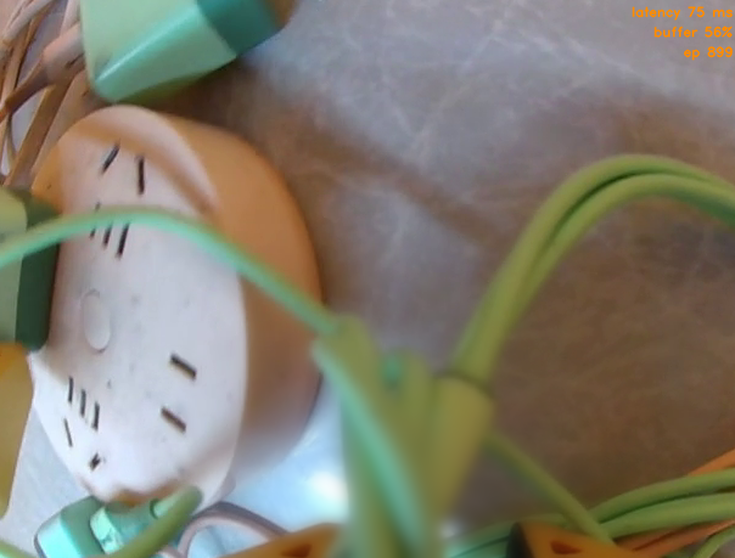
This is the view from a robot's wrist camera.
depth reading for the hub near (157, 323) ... 98 mm
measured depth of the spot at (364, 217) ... 110 mm
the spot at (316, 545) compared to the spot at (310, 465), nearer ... the spot at (316, 545)
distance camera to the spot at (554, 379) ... 95 mm
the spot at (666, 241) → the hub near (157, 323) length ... 101 mm
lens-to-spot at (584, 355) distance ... 92 mm
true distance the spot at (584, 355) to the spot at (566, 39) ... 64 mm
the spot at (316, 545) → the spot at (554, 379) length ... 55 mm
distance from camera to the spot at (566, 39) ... 89 mm
